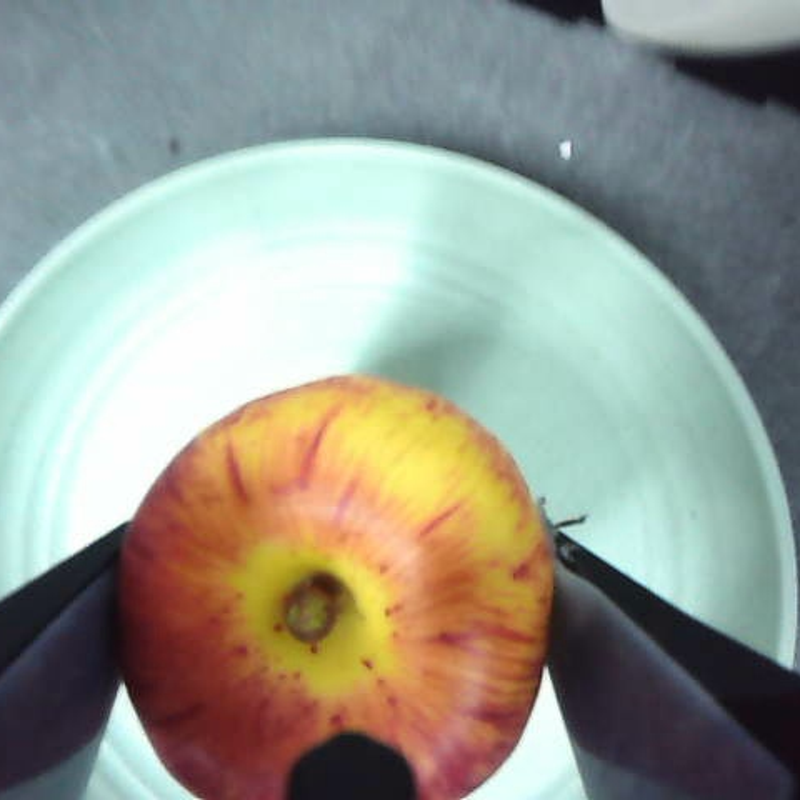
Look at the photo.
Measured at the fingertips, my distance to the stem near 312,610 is 0.031 m.
